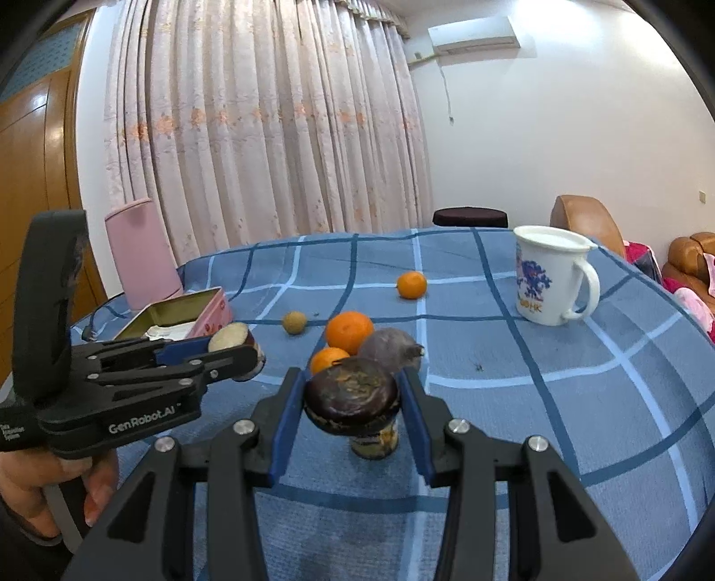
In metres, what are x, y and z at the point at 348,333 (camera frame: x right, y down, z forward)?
(0.000, 0.025, 0.248)

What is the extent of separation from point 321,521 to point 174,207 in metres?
1.240

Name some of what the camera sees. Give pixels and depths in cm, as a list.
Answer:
- dark chestnut (352, 394): 10.7 cm

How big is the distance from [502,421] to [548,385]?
6.1 cm

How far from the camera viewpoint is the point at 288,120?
1.256 metres

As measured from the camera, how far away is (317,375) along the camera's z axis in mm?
118

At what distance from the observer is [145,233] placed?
420mm

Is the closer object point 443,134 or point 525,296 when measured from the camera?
point 525,296

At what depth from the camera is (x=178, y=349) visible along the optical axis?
164mm

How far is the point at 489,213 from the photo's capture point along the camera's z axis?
1854 mm

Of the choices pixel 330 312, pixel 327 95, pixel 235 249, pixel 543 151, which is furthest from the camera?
pixel 543 151

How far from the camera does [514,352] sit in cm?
22.4

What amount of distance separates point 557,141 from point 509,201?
760 millimetres

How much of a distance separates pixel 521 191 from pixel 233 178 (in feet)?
7.342

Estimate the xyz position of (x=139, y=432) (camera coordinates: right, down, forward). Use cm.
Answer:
(-8.3, 5.0, 7.6)

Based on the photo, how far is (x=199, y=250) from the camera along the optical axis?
1.100m

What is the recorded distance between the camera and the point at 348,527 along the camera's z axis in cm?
11.5

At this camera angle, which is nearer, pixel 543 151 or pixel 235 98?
pixel 235 98
